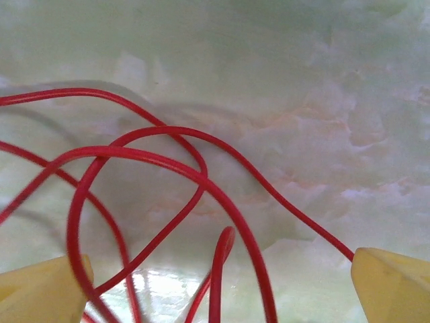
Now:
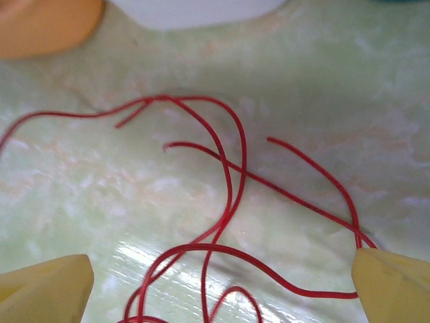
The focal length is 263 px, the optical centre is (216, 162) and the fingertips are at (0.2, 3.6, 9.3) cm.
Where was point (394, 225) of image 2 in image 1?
[335, 225]
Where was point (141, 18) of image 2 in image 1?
out of view
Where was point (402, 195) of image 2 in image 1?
[341, 188]
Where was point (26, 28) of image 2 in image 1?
out of view
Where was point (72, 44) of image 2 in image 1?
out of view
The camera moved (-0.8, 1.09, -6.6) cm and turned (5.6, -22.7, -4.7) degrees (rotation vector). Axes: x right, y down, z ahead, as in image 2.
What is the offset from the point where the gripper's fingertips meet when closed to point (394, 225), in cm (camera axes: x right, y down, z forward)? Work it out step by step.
In image 1: (335, 225)
Lens distortion: small
With the camera's turn undone = (335, 225) rotated by (-5.6, 22.7, 4.7) degrees = (497, 299)
Shift in x = 497 - 394 = 103 px
Pixels from centre = 497 - 216 = 281 px
Depth = (focal length · move right - pixels from centre · move ahead) / shift = (263 · (-0.8) - 281 · (-6.6)) / 103 = (-210.4 - (-1854.6)) / 103 = 1644.2 / 103 = 16.0 cm
Right of the camera ≈ 11.0 cm
Down from the camera ≈ 3.9 cm
Offset = (right, down, depth) - fingertips = (11.0, 3.9, 16.0) - (0.2, 3.6, 9.3) = (10.8, 0.3, 6.7) cm
Between the fingers? no
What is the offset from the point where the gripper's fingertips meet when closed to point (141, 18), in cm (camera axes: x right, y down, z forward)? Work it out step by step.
In image 1: out of view, so can't triangulate
Depth ≈ 19.3 cm
Right of the camera ≈ -5.6 cm
Down from the camera ≈ -10.7 cm
Offset = (right, down, depth) - fingertips = (-5.6, -10.7, 19.3) - (0.2, 3.6, 9.3) = (-5.8, -14.3, 10.0) cm
Between the fingers? no
